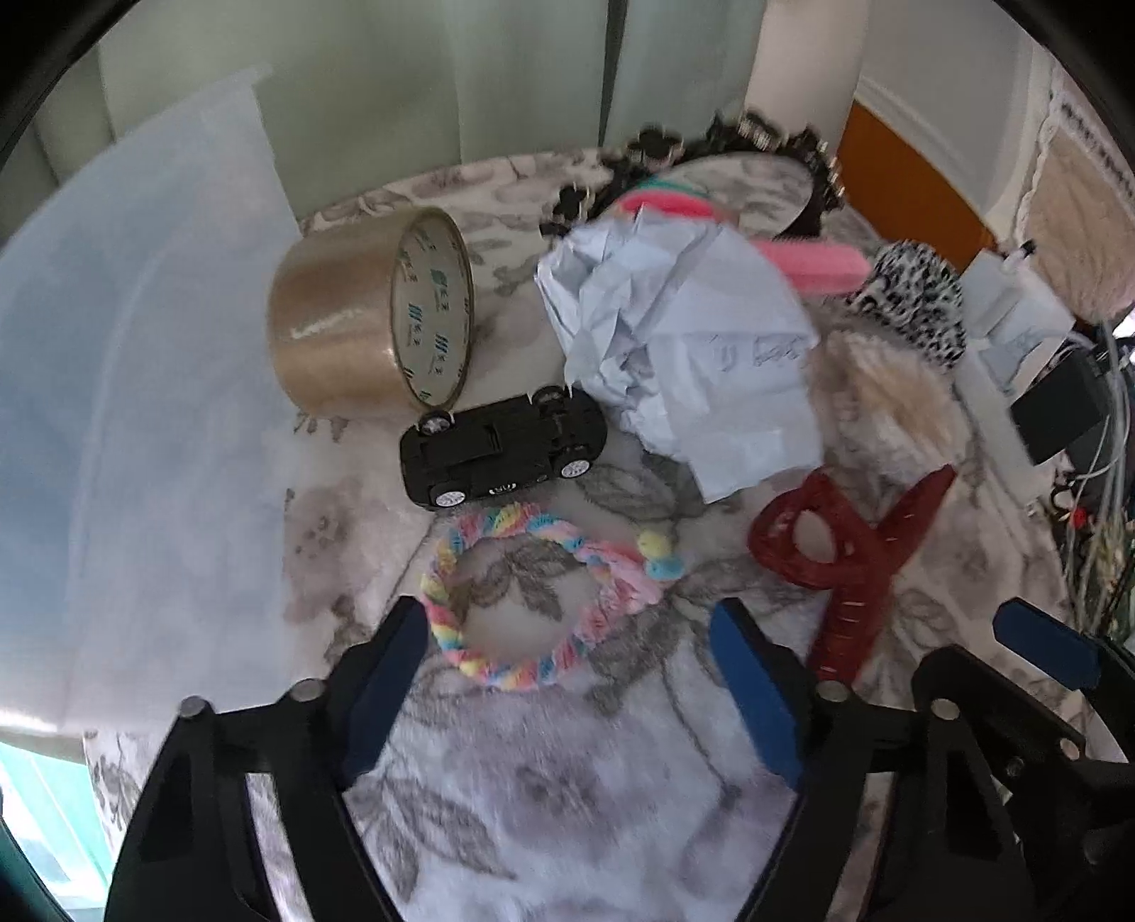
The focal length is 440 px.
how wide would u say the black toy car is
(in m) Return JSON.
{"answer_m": 0.031}

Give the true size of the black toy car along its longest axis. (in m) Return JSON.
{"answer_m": 0.069}

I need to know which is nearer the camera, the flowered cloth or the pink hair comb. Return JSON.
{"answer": "flowered cloth"}

